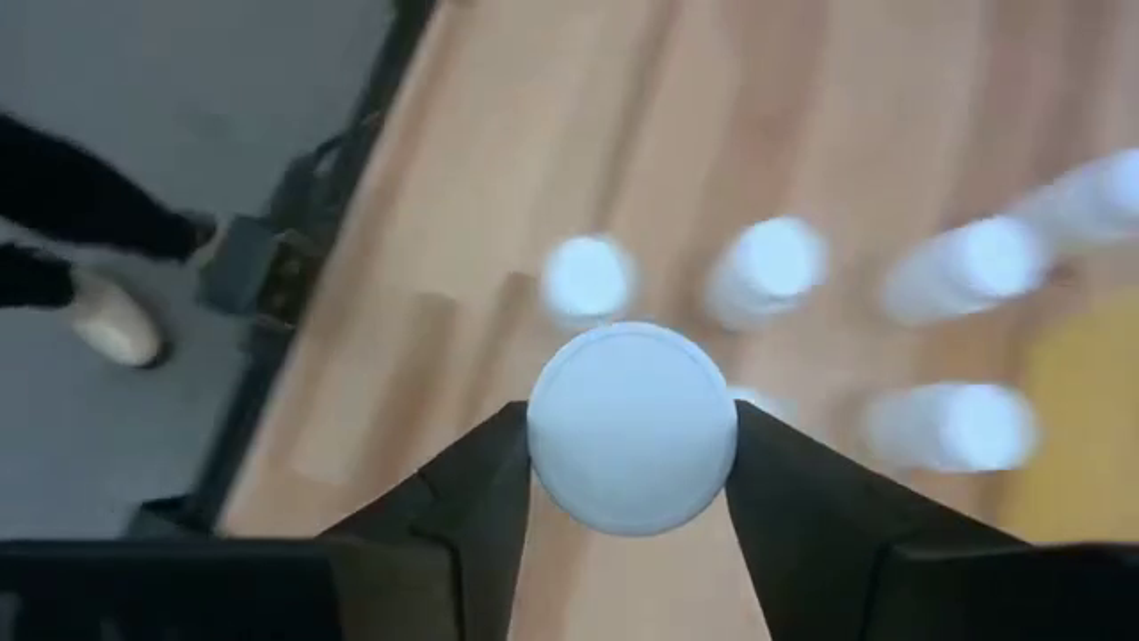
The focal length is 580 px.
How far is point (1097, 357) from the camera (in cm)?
30.7
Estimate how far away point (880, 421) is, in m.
0.282
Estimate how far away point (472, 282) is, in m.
0.313
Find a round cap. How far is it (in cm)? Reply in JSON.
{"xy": [630, 415], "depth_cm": 9.6}
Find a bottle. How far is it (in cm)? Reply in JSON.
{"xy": [979, 266], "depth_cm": 24.2}
